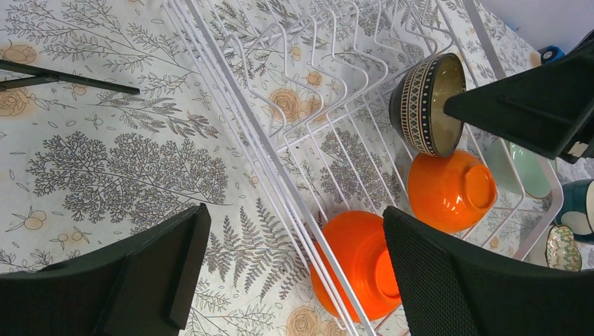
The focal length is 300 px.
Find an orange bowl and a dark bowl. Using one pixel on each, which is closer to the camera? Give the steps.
Orange bowl: pixel (452, 189), depth ≈ 33.9 cm
Dark bowl: pixel (433, 80), depth ≈ 29.6 cm
Comparison: 29.6 < 33.9
Closer: dark bowl
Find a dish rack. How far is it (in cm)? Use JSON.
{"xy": [254, 45], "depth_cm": 33.4}
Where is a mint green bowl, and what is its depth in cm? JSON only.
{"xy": [541, 189], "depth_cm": 43.6}
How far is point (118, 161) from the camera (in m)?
0.261
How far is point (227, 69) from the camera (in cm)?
19.7
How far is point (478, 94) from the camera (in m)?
0.222
